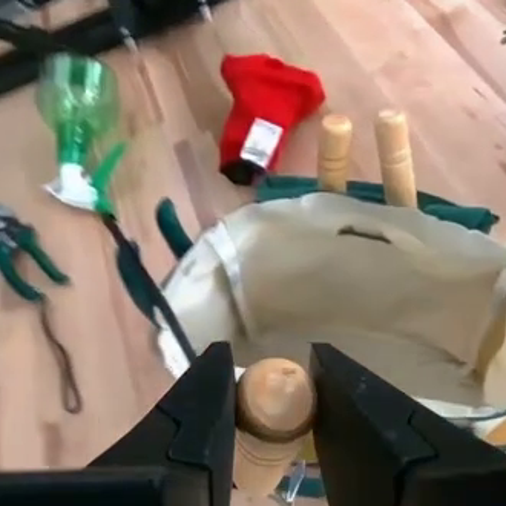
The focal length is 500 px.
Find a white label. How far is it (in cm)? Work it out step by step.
Pixel: (267, 132)
Edge pixels: (253, 161), (269, 123)
Size in pixels = sqrt((269 - 253)**2 + (161 - 123)**2) = 41 px
Real size ~ 3.7 cm
Distance = focal length * real size / size in pixels = 500 * 3.7 / 41 = 45.1 cm
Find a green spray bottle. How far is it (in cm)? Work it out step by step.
Pixel: (75, 91)
Edge pixels: (74, 55), (89, 208)
Size in pixels = sqrt((89 - 74)**2 + (208 - 55)**2) = 154 px
Real size ~ 17.2 cm
Distance = focal length * real size / size in pixels = 500 * 17.2 / 154 = 55.8 cm
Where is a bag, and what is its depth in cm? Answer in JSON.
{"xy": [423, 327], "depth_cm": 31.9}
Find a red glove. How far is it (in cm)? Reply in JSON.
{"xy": [276, 91], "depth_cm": 47.1}
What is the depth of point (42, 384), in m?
0.438
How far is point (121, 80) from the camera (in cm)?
63.3
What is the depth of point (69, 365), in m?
0.439
